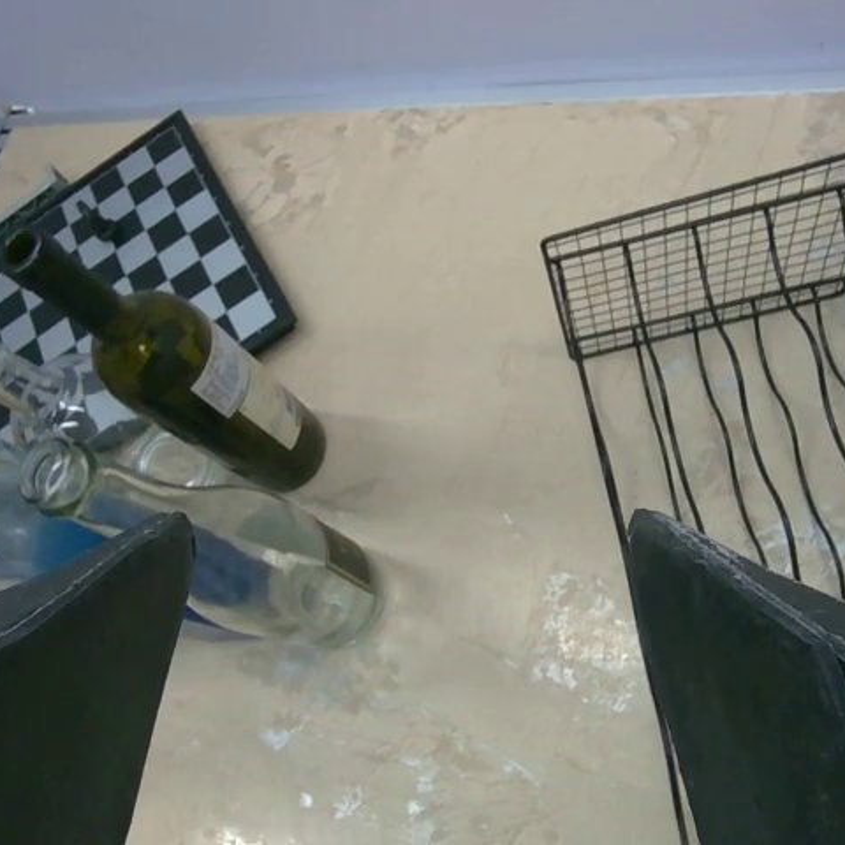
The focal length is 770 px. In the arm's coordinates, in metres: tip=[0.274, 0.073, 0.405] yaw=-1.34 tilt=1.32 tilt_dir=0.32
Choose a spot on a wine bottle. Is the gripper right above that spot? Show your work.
Wine bottle: at (280, 576)
Spot straight below the gripper: (604, 754)
Gap right in the picture ≈ -0.155 m
Gap up in the picture ≈ 0.086 m
Picture right, in the arm's axes = (cos(yaw), sin(yaw)) = (cos(-1.34), sin(-1.34)) = (0.229, -0.973)
Picture up, in the arm's axes = (-sin(yaw), cos(yaw)) = (0.973, 0.229)
Move = gap right × picture right + gap up × picture up = -0.155 × (0.229, -0.973) + 0.086 × (0.973, 0.229) = (0.048, 0.171) m
Goal = tip + move = (0.274, 0.073) + (0.048, 0.171) = (0.322, 0.244) m
Distance to move = √(0.048² + 0.171²) = 0.178 m
Lined up (within 0.02 m)? 0.178 ≥ 0.02, so no
